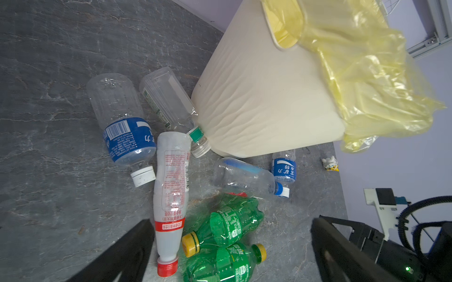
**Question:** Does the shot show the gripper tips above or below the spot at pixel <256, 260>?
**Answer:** In the shot, the gripper tips are above the spot at pixel <256, 260>.

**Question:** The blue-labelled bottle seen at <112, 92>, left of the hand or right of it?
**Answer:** That's left.

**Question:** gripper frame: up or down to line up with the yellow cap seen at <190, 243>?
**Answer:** For pointing at the yellow cap seen at <190, 243>, the required vertical shift in the end effector's frame is down.

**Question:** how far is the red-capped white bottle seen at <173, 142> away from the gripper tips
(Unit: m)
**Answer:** The fingertips are 0.191 m from the red-capped white bottle seen at <173, 142>.

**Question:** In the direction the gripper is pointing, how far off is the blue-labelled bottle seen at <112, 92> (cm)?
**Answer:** Close to 17.2 cm.

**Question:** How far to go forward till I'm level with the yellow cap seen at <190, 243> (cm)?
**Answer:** About 9.5 cm, forward only.

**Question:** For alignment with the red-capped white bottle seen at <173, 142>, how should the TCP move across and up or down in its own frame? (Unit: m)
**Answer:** The in-plane displacement from the gripper axis to the red-capped white bottle seen at <173, 142> amounts to 0.087 m left and 0.033 m down.

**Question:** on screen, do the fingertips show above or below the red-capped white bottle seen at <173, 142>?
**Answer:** In the image, the fingertips are below the red-capped white bottle seen at <173, 142>.

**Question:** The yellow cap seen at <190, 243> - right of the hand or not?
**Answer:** No

